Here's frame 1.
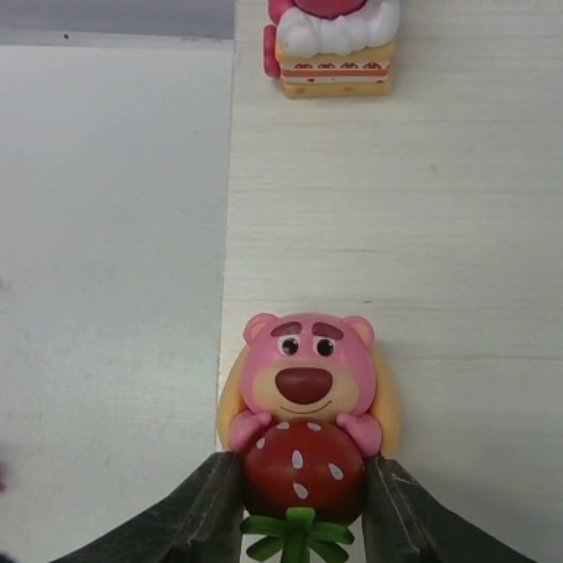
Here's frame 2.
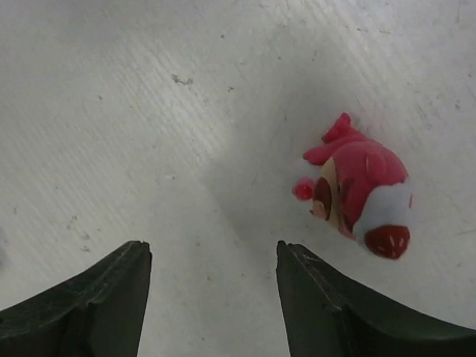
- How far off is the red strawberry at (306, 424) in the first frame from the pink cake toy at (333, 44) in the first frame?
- approximately 0.114 m
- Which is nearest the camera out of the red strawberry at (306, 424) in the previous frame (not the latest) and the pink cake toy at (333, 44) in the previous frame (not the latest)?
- the red strawberry
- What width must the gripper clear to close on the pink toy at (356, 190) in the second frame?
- approximately 0.032 m
